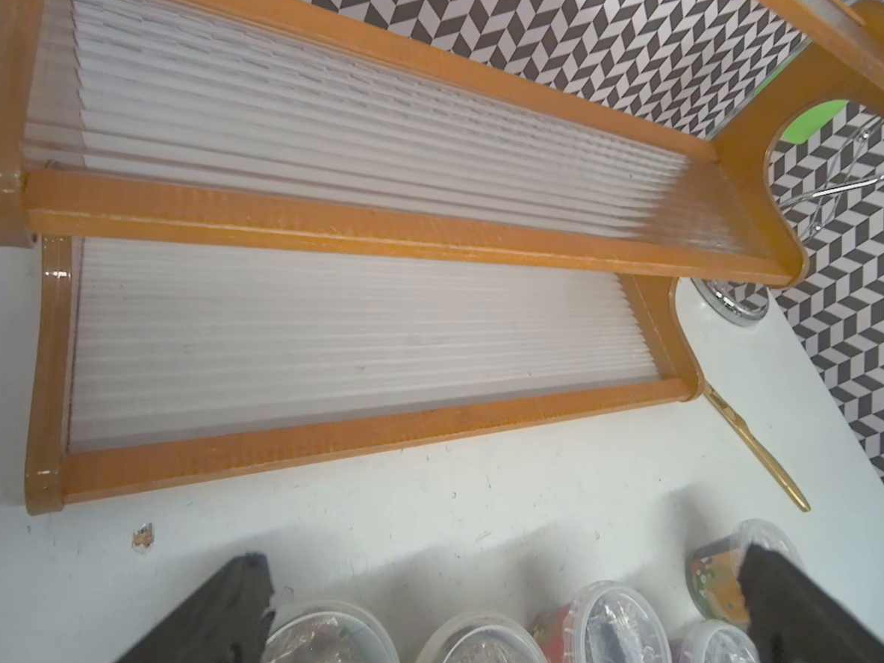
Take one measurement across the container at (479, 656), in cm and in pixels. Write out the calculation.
True span ≈ 6.6 cm
Edge pixels: (418, 654), (543, 654)
Apparent span = 543 - 418 = 125 px
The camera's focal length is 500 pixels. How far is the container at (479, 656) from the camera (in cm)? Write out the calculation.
Depth = focal length × true span / apparent span = 500 × 6.6 / 125 = 26.4 cm
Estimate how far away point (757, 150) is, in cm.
44.5
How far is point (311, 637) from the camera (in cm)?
23.1
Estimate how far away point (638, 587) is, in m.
0.38
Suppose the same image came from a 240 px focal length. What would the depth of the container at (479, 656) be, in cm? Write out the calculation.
Depth = focal length × true span / apparent span = 240 × 6.6 / 125 = 12.7 cm
